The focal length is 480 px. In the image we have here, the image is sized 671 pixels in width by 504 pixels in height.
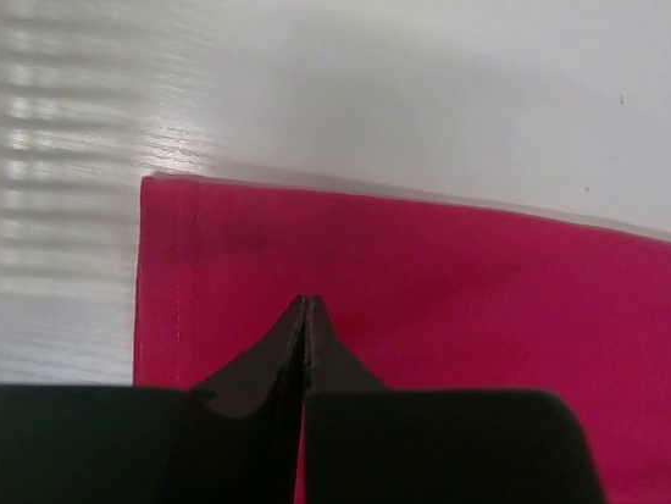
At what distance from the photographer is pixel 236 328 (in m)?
0.185

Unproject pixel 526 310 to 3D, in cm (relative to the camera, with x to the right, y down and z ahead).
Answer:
(8.1, 2.5, 20.5)

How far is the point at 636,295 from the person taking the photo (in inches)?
8.40

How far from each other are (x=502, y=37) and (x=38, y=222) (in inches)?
7.24

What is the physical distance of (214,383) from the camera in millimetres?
80

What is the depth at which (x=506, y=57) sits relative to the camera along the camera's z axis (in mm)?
185

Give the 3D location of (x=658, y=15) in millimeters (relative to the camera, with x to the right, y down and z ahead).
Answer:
(129, -95, 192)

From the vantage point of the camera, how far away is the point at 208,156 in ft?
0.565

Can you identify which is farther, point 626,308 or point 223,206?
point 626,308

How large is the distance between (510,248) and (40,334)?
18.7 cm

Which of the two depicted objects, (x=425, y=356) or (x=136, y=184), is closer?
(x=136, y=184)

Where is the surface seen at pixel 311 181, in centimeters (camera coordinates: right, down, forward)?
(-0.9, -2.7, 18.2)

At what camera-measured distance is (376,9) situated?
0.172 meters

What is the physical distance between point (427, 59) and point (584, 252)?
0.345 feet

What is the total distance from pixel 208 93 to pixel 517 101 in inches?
4.69

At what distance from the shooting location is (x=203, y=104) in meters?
0.168

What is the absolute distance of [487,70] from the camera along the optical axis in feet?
0.605

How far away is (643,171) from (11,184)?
0.818 ft

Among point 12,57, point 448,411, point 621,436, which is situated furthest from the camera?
point 621,436

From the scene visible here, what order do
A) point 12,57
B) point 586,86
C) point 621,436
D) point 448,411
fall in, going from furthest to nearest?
point 621,436
point 586,86
point 12,57
point 448,411

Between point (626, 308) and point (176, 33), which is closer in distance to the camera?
point (176, 33)

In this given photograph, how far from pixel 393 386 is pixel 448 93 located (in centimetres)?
12.1

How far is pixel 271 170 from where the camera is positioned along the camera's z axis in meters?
0.178
